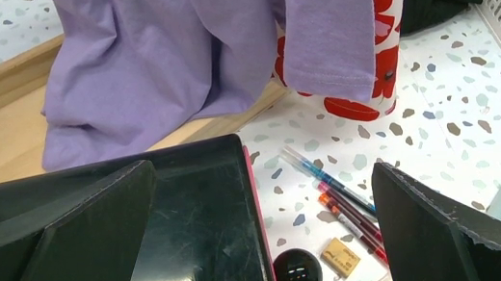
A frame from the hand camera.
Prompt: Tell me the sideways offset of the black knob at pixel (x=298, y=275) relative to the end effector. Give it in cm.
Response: 1.6 centimeters to the right

